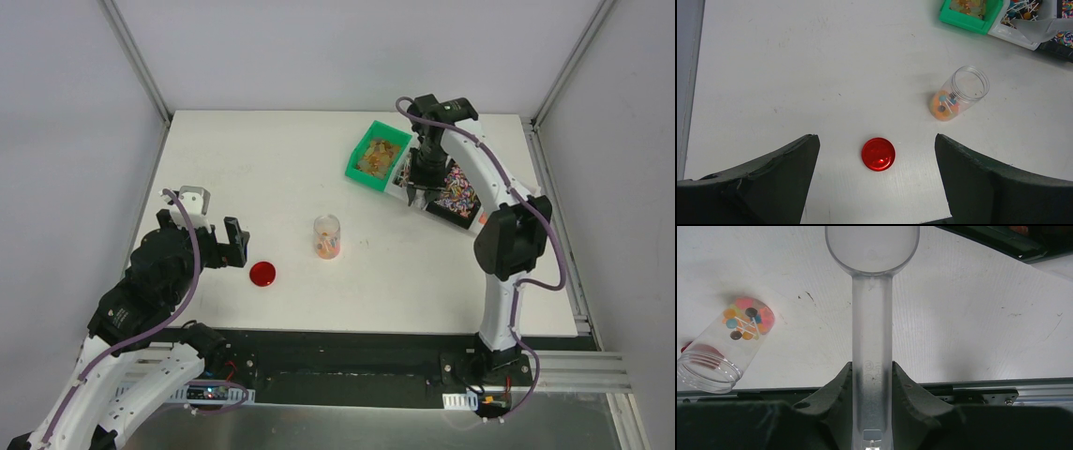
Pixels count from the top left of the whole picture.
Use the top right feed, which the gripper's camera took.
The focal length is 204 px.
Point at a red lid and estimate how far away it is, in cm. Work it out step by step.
Position in the image: (879, 154)
Edge pixels: (860, 154), (895, 154)
Size in the image = 895 − 860 = 35 px
Actual size ≈ 6.6 cm
Distance from the camera = focal length × actual size ÷ size in the image = 204 × 6.6 ÷ 35 = 38.5 cm
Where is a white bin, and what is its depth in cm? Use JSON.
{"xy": [1020, 18], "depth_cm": 51.0}
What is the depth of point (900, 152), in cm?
40.5
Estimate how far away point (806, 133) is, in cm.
40.3
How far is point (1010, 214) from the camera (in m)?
0.065
